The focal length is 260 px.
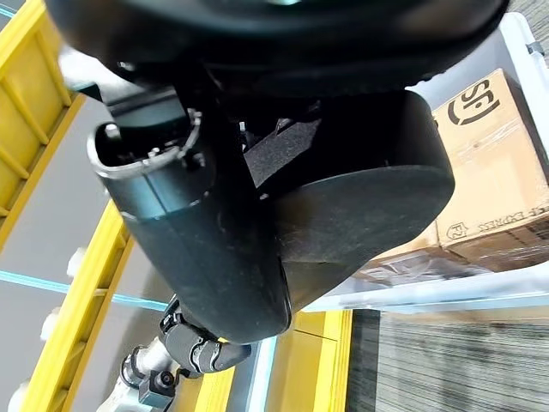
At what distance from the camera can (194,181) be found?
0.180 feet

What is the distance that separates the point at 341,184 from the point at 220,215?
0.035m

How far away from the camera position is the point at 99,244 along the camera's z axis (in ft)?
2.133

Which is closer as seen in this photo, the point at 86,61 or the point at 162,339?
the point at 86,61

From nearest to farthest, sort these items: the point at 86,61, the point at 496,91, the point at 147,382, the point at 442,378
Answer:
the point at 86,61, the point at 147,382, the point at 496,91, the point at 442,378

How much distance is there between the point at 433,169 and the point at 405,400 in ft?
3.031

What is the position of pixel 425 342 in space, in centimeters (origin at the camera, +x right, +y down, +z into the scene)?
(43.9, 36.8, 74.1)

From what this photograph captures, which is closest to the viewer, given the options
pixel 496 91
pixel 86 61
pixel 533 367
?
pixel 86 61

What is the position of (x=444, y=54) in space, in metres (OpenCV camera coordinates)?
(0.032, -0.030, 0.048)

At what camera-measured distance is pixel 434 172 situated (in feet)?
0.246

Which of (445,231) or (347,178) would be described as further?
(445,231)

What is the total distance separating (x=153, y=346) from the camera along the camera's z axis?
0.314 m

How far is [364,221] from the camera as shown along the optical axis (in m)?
0.084

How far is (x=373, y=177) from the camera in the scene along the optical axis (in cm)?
7.2

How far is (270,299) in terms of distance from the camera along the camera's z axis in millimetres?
81

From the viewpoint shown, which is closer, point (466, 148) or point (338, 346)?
point (466, 148)

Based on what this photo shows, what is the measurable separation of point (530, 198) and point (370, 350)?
738 millimetres

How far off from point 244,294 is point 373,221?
0.155ft

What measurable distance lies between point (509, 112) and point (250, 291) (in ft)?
1.583

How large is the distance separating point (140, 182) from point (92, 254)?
731mm

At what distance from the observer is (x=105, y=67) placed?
0.159 feet

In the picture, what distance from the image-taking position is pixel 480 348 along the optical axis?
632 millimetres

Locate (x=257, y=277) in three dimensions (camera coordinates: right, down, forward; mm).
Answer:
(-5, 19, 75)
